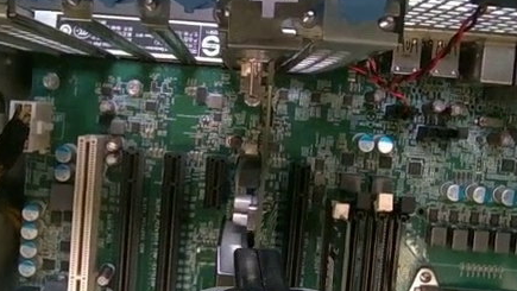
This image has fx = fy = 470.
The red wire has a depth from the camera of 219 millimeters.
